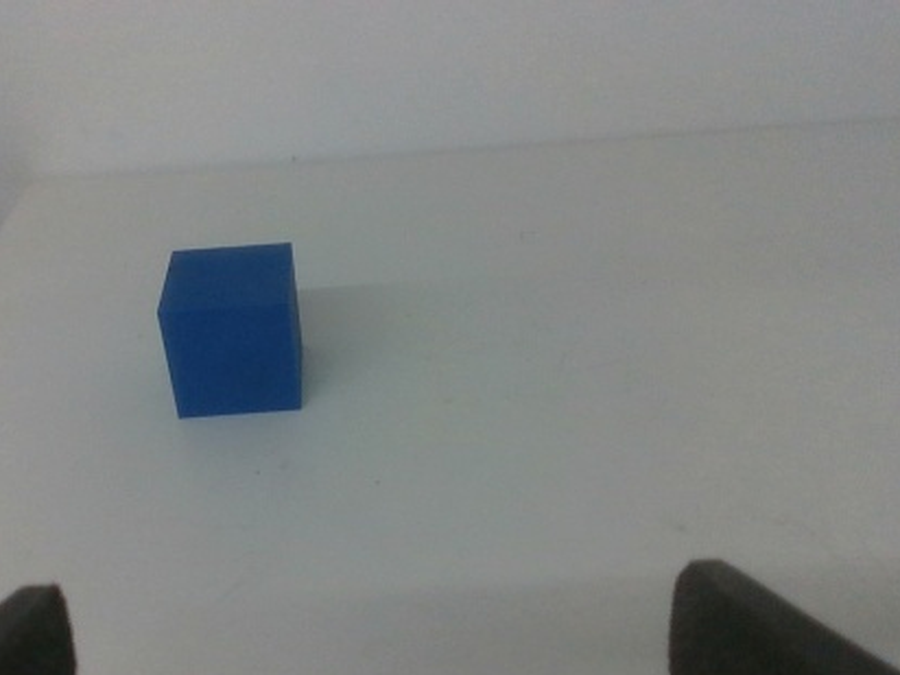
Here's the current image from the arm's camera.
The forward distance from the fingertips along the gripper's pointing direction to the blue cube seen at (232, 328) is 256 mm.
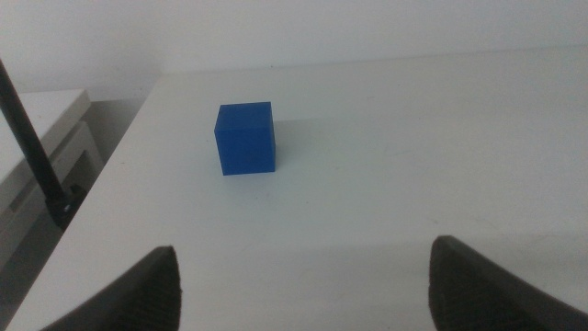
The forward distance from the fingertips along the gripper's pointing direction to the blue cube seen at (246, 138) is 256 mm.
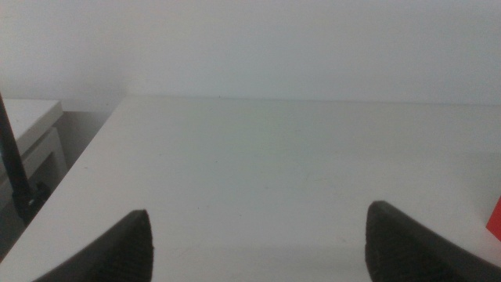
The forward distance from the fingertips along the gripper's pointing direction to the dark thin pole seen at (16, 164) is 261 mm.
